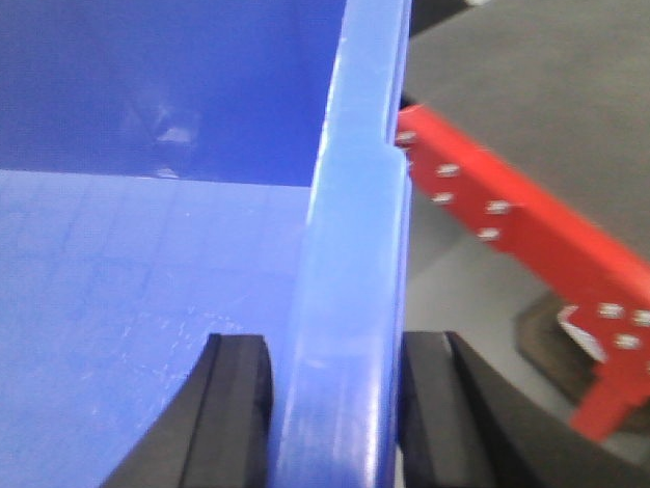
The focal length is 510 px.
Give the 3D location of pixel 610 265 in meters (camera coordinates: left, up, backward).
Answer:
(-0.282, -0.021, -0.516)

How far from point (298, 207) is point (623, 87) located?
0.574 meters

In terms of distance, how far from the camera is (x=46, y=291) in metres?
0.306

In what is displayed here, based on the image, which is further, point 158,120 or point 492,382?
point 158,120

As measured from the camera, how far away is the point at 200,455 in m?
0.075

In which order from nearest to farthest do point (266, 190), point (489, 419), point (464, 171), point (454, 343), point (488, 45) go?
point (489, 419) < point (454, 343) < point (266, 190) < point (464, 171) < point (488, 45)

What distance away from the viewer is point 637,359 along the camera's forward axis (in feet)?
1.782

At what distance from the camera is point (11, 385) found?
0.921 feet

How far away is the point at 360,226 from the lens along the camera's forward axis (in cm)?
11.2

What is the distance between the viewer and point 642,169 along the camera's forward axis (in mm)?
582

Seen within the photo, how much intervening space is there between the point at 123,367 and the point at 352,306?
0.706ft

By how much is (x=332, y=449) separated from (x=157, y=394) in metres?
0.203

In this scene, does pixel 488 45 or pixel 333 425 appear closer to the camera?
pixel 333 425

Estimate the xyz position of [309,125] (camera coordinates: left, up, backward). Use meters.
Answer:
(0.008, 0.064, -0.274)

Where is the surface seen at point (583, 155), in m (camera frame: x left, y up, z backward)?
(-0.303, 0.105, -0.608)

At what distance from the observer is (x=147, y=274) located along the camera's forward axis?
0.987 ft

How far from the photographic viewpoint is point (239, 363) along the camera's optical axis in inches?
3.75

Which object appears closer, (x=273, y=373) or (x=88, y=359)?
(x=273, y=373)

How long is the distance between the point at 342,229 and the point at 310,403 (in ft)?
0.123

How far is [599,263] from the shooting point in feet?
1.708

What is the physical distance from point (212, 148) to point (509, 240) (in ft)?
1.477

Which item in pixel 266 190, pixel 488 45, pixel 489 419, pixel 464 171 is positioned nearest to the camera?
pixel 489 419

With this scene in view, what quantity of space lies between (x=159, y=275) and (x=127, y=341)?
40 millimetres
